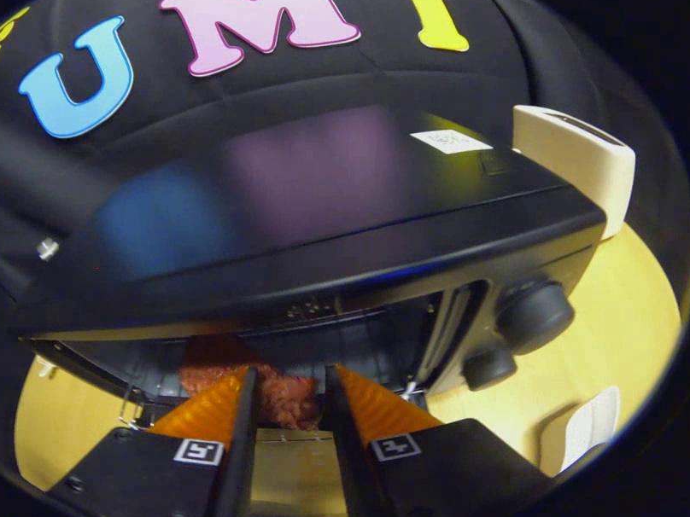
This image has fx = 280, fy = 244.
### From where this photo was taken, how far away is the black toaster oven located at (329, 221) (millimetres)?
90 mm.

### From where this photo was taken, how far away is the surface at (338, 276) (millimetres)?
72 mm.

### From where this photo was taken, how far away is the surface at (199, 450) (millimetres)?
57 mm.

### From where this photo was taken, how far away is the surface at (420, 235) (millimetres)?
79 mm.

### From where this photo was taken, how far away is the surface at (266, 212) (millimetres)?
101 mm.

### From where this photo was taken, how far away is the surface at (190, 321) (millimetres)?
70 mm.

